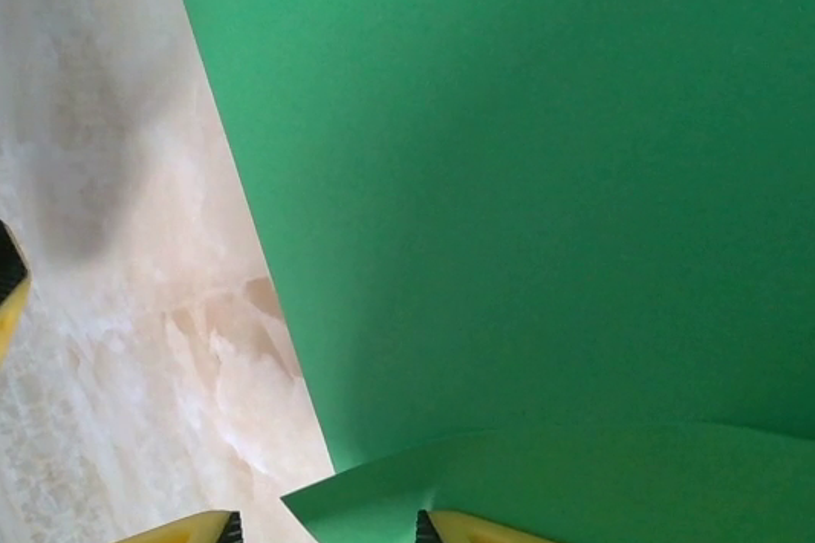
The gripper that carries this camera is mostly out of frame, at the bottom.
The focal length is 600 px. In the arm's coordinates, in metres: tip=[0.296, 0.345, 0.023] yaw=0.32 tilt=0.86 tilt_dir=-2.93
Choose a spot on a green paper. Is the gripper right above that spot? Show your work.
Green paper: pixel (705, 508)
Going straight down, the gripper lands at: (366, 518)
Offset right in the picture ≈ 0.043 m
Offset up in the picture ≈ 0.025 m
Picture right, in the arm's axes = (cos(yaw), sin(yaw)) = (cos(0.32), sin(0.32)) = (0.949, 0.315)
Picture up, in the arm's axes = (-sin(yaw), cos(yaw)) = (-0.315, 0.949)
Move = offset right × picture right + offset up × picture up = 0.043 × (0.949, 0.315) + 0.025 × (-0.315, 0.949) = (0.033, 0.037) m
Target = tip + move = (0.296, 0.345) + (0.033, 0.037) = (0.329, 0.382) m
Length of the move = √(0.033² + 0.037²) = 0.050 m
Lined up (within 0.02 m)? 0.050 ≥ 0.02, so no
